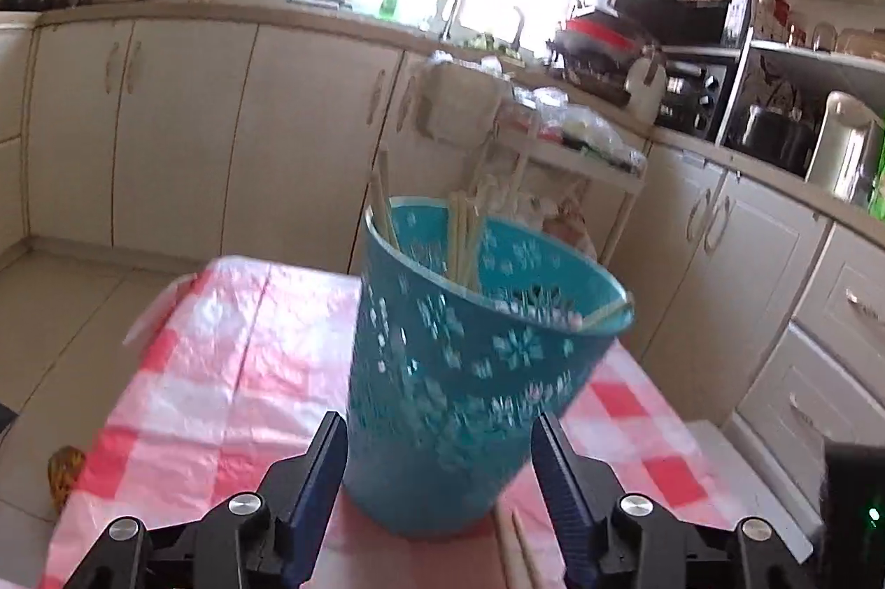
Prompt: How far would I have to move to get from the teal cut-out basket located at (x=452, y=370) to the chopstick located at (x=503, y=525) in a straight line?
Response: Approximately 14.4 cm

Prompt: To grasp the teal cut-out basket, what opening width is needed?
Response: Approximately 10.3 cm

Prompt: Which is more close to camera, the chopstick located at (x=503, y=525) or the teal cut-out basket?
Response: The teal cut-out basket

